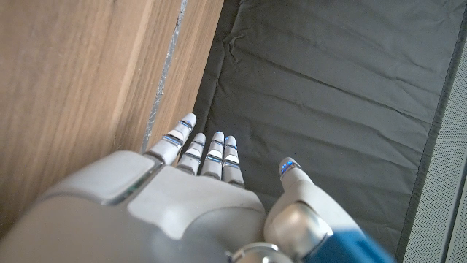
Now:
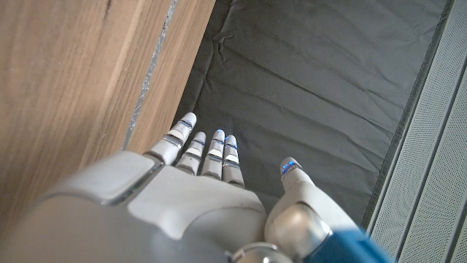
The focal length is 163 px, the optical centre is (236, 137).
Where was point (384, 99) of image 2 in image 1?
[416, 86]
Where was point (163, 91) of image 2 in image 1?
[177, 97]
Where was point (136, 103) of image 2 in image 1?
[151, 109]
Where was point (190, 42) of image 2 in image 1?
[202, 43]
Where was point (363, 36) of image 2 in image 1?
[385, 20]
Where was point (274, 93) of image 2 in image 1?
[292, 91]
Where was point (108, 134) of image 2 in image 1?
[123, 145]
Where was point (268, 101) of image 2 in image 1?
[286, 100]
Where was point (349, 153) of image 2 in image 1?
[381, 149]
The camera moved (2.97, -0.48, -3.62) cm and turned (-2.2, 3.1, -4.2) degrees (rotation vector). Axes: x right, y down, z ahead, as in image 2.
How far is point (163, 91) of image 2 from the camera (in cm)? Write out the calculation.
Match in image 1: (177, 97)
Lens distortion: small
With the camera's turn undone = (177, 97) rotated by (2.2, -3.1, 4.2) degrees = (170, 85)
Disparity in x = 170 − 163 = 7 px, too small to triangulate
Estimated depth ≈ 36.0 cm
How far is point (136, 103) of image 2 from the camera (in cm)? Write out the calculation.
Match in image 1: (151, 109)
Lens distortion: small
With the camera's turn undone = (151, 109) rotated by (2.2, -3.1, 4.2) degrees = (141, 95)
Disparity in y = 95 − 103 = -8 px, too small to triangulate
Estimated depth ≈ 26.8 cm
